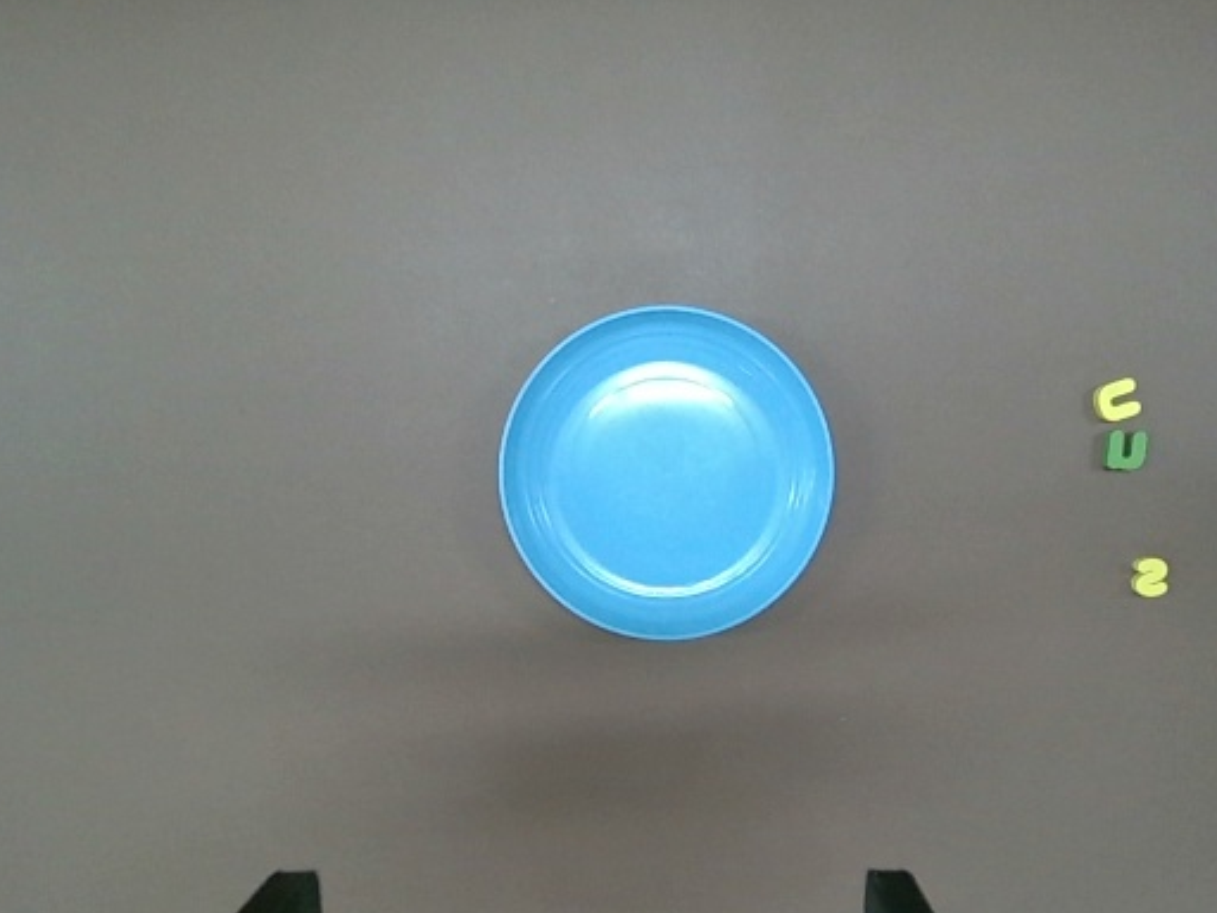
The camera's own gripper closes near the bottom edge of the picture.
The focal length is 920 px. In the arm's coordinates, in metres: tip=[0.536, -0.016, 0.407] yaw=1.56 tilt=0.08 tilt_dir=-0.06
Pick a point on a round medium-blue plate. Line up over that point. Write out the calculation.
Round medium-blue plate: at (669, 474)
Where the gripper would land: (639, 535)
Gap right in the image ~ 0.019 m
Gap up in the image ~ 0.036 m
Image right, in the arm's axes = (cos(yaw), sin(yaw)) = (cos(1.56), sin(1.56)) = (0.011, 1.000)
Image up, in the arm's axes = (-sin(yaw), cos(yaw)) = (-1.000, 0.011)
Move = gap right * image right + gap up * image up = 0.019 * (0.011, 1.000) + 0.036 * (-1.000, 0.011) = (-0.036, 0.019) m
Target = tip + move = (0.536, -0.016) + (-0.036, 0.019) = (0.500, 0.003) m
Distance to move = sqrt((-0.036)**2 + 0.019**2) = 0.041 m
Lined up before moving (within 0.02 m)? 0.041 >= 0.02, so no
